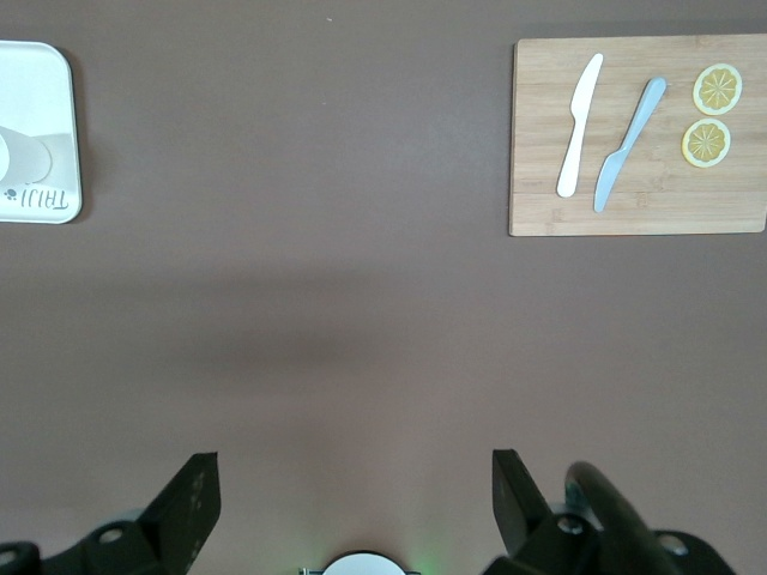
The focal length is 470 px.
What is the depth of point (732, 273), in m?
0.624
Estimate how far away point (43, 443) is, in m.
0.675
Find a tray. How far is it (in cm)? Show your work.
Location: (48, 132)
Edges: (41, 43), (41, 223)
Span in pixels = 223 - 43 = 180 px
Actual span ~ 22.0 cm
Distance from the camera = focal length * actual span / span in pixels = 470 * 22.0 / 180 = 57.4 cm
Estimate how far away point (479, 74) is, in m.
0.578
